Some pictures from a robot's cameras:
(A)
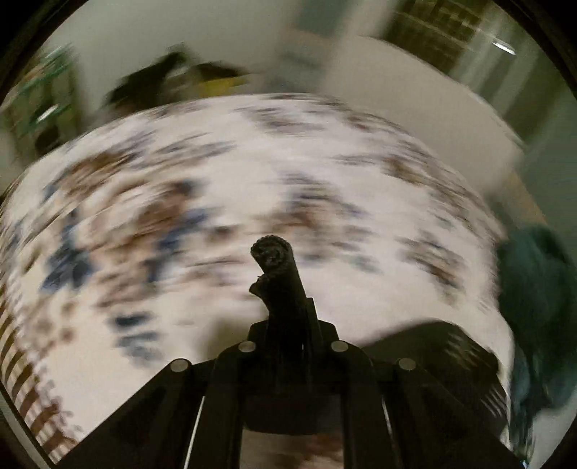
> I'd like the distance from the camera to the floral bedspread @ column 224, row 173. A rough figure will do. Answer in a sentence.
Judging by eye, the floral bedspread @ column 224, row 173 is 401 mm from the camera.
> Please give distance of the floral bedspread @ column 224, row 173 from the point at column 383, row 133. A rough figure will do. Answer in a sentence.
The estimated distance from the point at column 383, row 133 to the floral bedspread @ column 224, row 173 is 915 mm.
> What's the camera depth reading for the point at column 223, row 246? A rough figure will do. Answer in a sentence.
In camera coordinates, the point at column 223, row 246 has a depth of 317 mm.
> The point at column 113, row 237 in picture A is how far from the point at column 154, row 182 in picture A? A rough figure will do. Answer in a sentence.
The direct distance between the point at column 154, row 182 in picture A and the point at column 113, row 237 in picture A works out to 131 mm.
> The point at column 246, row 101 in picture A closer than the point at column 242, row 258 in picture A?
No
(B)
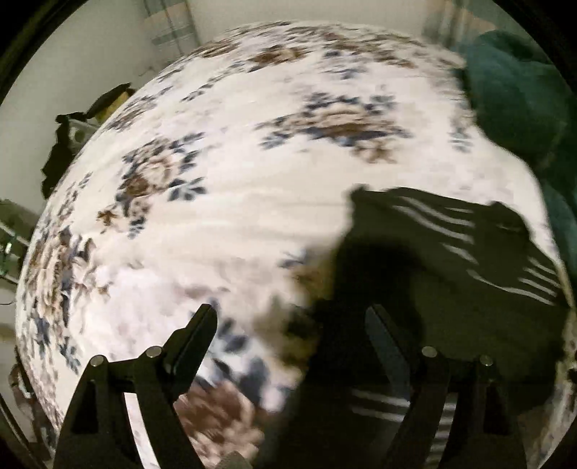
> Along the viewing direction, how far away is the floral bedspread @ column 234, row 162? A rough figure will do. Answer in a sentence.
The floral bedspread @ column 234, row 162 has a depth from the camera of 303 mm.
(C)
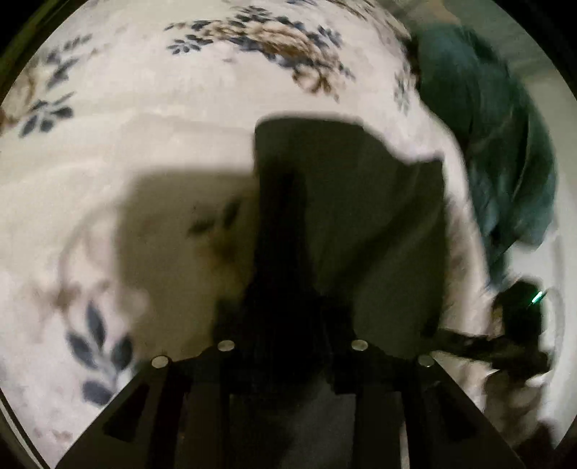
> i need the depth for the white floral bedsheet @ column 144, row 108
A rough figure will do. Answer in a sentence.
Seen from the camera, the white floral bedsheet @ column 144, row 108 lies at a depth of 114 mm.
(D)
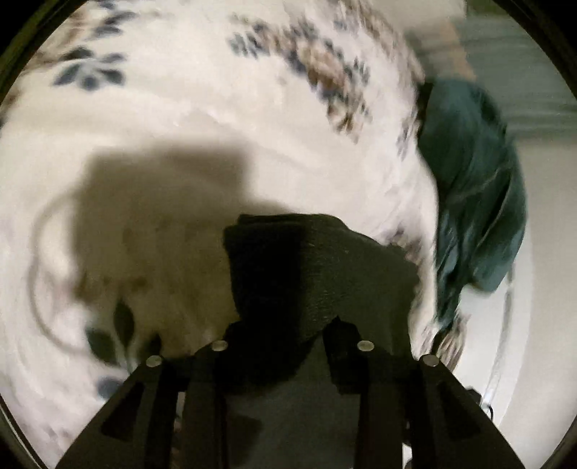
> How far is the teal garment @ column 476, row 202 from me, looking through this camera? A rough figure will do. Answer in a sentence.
The camera is separated from the teal garment @ column 476, row 202 by 510 mm.
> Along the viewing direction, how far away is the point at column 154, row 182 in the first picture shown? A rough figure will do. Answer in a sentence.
The distance from the camera to the point at column 154, row 182 in the first picture shown is 331 mm.
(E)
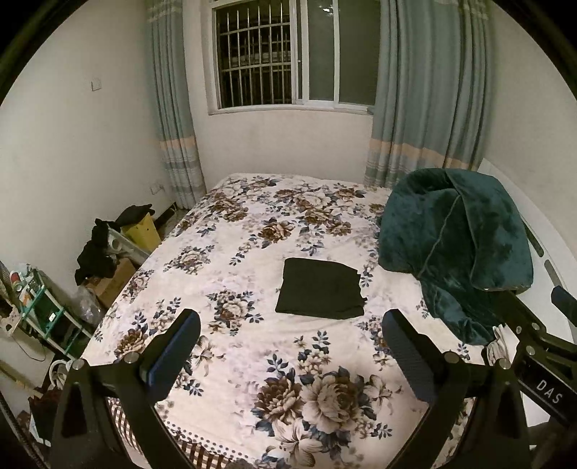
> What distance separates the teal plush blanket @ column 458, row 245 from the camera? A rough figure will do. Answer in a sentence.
The photo places the teal plush blanket @ column 458, row 245 at a depth of 788 mm.
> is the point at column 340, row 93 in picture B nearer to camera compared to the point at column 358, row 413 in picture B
No
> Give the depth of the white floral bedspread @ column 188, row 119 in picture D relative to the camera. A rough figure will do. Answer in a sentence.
Measured from the camera, the white floral bedspread @ column 188, row 119 in picture D is 118 mm away.
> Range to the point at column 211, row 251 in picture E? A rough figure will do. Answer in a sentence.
Relative to the camera, the point at column 211, row 251 in picture E sits at a depth of 1031 mm.
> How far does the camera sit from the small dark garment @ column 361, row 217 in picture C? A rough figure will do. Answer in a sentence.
The small dark garment @ column 361, row 217 in picture C appears at a camera distance of 194 mm.
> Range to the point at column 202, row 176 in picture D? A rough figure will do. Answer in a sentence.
The camera is separated from the point at column 202, row 176 in picture D by 130 mm.
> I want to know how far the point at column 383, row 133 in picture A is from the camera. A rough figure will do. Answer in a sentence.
The depth of the point at column 383, row 133 in picture A is 956 mm.
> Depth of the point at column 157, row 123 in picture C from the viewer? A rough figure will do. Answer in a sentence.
The camera's distance to the point at column 157, row 123 in picture C comes out to 120 mm.
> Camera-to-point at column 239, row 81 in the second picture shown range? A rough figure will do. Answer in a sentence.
The point at column 239, row 81 in the second picture shown appears at a camera distance of 417 mm.
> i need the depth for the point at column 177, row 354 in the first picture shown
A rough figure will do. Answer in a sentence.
The camera sees the point at column 177, row 354 in the first picture shown at a depth of 211 mm.
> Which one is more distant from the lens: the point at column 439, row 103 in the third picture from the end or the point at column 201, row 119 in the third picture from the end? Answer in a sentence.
Comparing the point at column 439, row 103 in the third picture from the end with the point at column 201, row 119 in the third picture from the end, the object at greater depth is the point at column 439, row 103 in the third picture from the end.
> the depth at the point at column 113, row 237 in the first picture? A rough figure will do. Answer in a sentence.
Judging by eye, the point at column 113, row 237 in the first picture is 251 mm from the camera.
